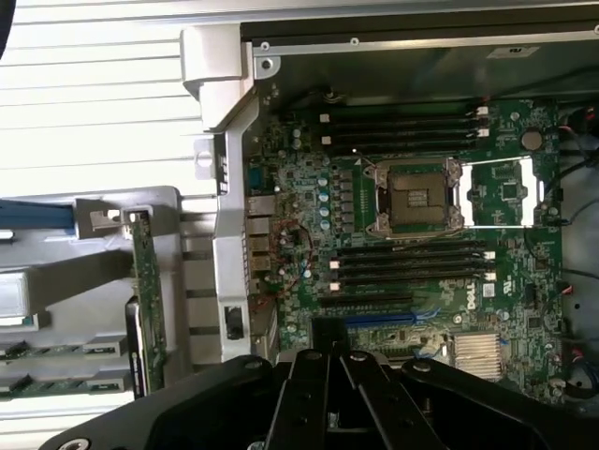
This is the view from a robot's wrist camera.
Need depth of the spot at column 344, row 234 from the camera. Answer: 358 mm
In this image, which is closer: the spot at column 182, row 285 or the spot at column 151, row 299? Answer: the spot at column 151, row 299
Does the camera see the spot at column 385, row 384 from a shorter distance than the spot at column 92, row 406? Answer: yes
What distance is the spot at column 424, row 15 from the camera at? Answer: 205 mm
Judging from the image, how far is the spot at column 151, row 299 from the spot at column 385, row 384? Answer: 275 mm
